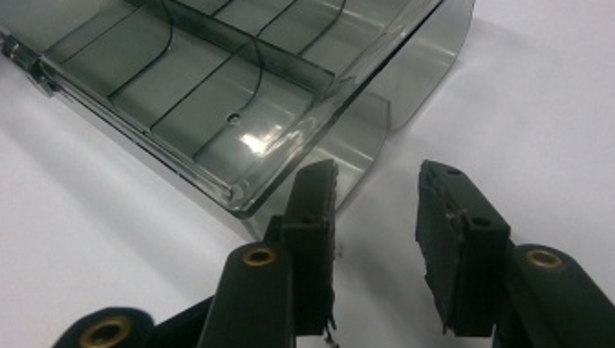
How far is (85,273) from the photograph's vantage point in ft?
0.471

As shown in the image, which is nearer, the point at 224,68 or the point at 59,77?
the point at 59,77

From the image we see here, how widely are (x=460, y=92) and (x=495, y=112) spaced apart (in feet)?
0.054

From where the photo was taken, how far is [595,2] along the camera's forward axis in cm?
17.4

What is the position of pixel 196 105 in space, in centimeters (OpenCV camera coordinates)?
(-4.7, -2.9, 17.4)

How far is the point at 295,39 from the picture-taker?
185 millimetres

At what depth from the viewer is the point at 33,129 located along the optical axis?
0.187m

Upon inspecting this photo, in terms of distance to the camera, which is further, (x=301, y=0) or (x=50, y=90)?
(x=301, y=0)

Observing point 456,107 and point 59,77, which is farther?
point 456,107

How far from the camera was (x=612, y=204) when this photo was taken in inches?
4.89

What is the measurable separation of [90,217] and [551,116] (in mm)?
180

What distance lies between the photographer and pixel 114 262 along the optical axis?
0.144 meters

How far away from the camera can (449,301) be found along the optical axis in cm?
7.4

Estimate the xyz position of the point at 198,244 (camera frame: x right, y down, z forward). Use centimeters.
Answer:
(-3.8, 2.5, 14.2)

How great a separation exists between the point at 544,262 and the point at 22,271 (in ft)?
0.542

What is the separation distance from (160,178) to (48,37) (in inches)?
4.54

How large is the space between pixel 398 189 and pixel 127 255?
0.098 metres

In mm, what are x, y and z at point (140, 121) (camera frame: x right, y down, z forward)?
(-71, -22, 175)

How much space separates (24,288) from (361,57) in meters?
0.138

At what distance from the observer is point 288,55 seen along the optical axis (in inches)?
5.79

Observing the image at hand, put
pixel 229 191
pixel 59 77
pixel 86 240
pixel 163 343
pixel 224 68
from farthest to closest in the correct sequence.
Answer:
pixel 224 68
pixel 86 240
pixel 59 77
pixel 229 191
pixel 163 343

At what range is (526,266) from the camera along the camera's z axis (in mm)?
62

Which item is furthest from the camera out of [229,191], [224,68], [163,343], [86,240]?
[224,68]
